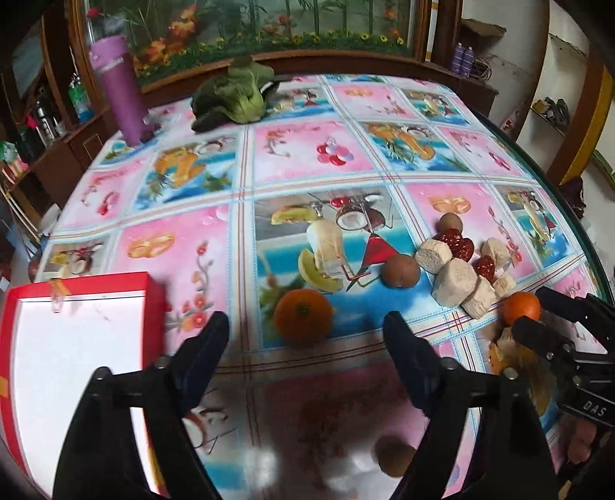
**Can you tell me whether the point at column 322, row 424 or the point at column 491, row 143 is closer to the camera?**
the point at column 322, row 424

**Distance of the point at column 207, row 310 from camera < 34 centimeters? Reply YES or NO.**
YES

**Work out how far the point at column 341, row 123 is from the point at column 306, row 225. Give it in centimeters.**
18.6 centimeters

